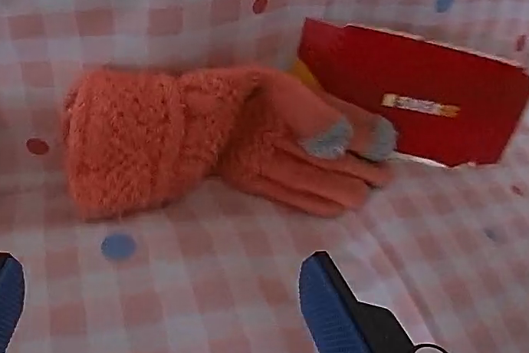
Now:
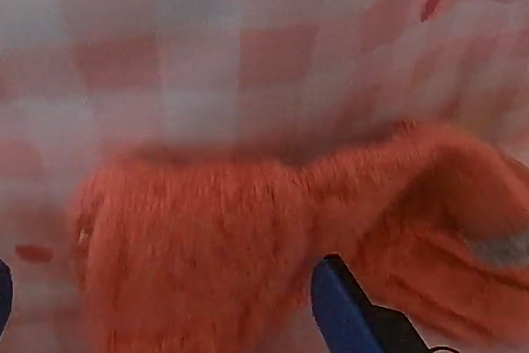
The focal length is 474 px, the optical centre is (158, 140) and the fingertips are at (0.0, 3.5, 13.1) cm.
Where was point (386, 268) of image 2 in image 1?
[254, 165]
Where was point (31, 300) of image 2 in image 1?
[32, 178]
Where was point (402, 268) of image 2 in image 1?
[265, 165]
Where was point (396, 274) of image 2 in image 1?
[262, 170]
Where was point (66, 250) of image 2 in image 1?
[56, 138]
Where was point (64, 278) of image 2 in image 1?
[53, 164]
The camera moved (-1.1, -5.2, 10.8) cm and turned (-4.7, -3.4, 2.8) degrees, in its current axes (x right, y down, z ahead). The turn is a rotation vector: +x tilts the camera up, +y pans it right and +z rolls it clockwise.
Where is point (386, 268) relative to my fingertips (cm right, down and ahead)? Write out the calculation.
Match in image 1: (254, 165)
Lens distortion: too large to triangulate
Depth by eye ~ 14.1 cm
Right of the camera ~ 7.6 cm
Down from the camera ~ 4.3 cm
From the fingertips = (right, down, depth) - fingertips = (7.6, 4.3, 14.1) - (0.0, 3.5, 13.1) = (7.6, 0.8, 1.0) cm
Is that point where the fingertips would close? no
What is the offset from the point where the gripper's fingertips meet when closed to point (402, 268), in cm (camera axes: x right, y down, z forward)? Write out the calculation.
Match in image 1: (265, 165)
Lens distortion: too large to triangulate
Depth by eye ~ 13.9 cm
Right of the camera ~ 8.1 cm
Down from the camera ~ 4.3 cm
From the fingertips = (right, down, depth) - fingertips = (8.1, 4.3, 13.9) - (0.0, 3.5, 13.1) = (8.1, 0.8, 0.8) cm
Is that point where the fingertips would close? no
